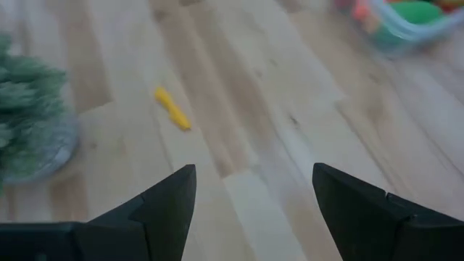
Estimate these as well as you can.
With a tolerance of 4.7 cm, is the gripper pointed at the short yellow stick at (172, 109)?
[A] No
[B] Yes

A

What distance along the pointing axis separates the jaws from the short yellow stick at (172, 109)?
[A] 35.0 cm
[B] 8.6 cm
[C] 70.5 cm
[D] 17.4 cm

D

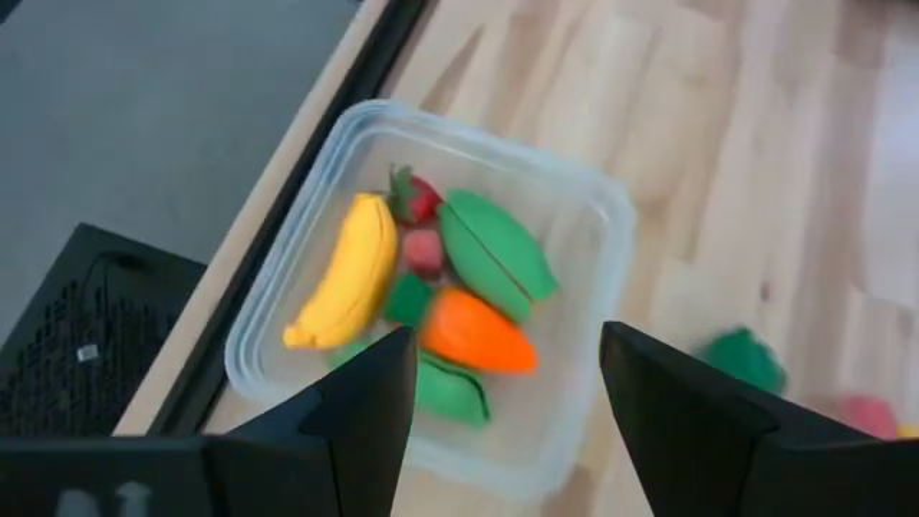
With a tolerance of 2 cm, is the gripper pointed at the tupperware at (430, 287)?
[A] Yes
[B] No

B

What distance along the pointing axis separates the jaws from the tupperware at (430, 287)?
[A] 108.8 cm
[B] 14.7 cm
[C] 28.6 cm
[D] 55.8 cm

B

